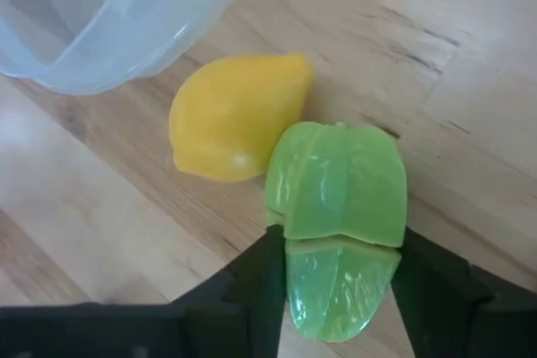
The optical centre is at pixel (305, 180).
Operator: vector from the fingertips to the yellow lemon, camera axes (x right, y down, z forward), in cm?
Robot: -3.3, -3.9, -0.7
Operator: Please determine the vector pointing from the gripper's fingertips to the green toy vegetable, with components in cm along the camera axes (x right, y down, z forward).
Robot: -0.3, -1.0, -2.1
